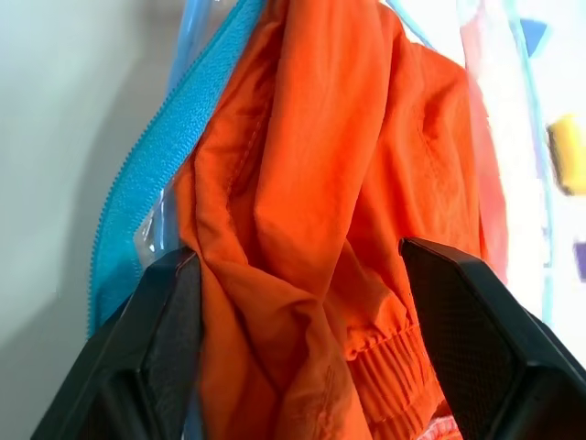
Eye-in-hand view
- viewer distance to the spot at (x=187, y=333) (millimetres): 74
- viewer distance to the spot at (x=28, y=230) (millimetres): 94
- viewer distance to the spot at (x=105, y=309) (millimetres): 84
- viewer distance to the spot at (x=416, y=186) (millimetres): 136
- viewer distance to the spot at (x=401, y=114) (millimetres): 133
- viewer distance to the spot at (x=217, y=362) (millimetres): 83
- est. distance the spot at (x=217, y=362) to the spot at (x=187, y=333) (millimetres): 14
